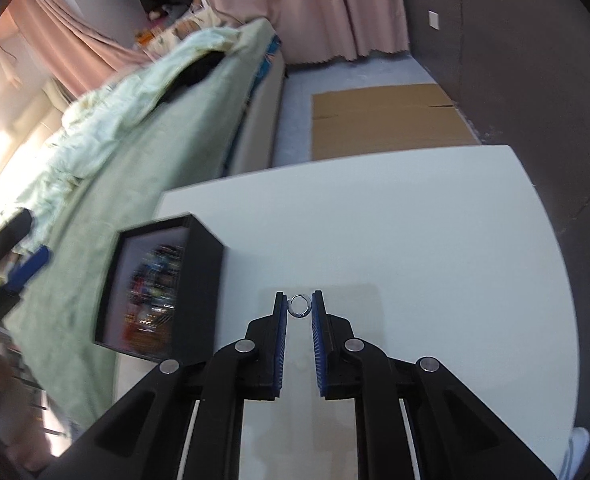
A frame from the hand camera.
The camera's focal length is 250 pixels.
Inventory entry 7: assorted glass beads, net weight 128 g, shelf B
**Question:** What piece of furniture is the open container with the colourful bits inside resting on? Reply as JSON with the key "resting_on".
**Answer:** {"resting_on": "white table"}

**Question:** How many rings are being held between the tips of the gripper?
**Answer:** There is one ring between the gripper tips.

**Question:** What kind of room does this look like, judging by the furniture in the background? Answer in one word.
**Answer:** Bedroom

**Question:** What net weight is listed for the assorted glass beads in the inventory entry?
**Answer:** The listed net weight is 128 g.

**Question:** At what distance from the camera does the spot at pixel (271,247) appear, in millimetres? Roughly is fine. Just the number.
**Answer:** 218

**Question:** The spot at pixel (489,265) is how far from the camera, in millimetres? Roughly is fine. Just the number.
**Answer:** 148

